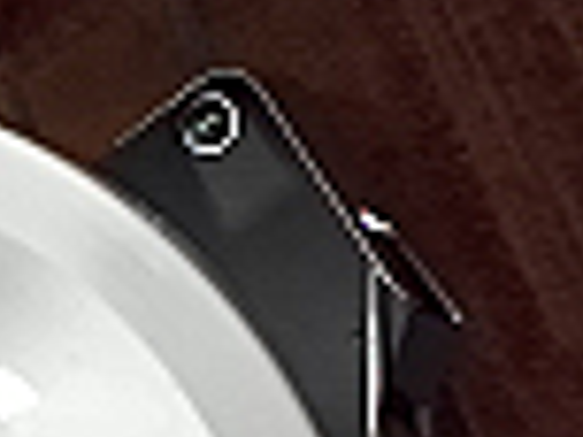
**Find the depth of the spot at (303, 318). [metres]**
Somewhere near 0.569 m.

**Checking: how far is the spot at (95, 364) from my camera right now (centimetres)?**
Approximately 17.6 cm.

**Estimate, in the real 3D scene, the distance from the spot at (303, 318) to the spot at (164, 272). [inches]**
Straight line: 16.5 in.

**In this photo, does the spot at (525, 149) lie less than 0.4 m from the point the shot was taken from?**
No

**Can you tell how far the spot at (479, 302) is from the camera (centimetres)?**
81.9 cm.

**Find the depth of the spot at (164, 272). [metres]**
I'd say 0.156 m.

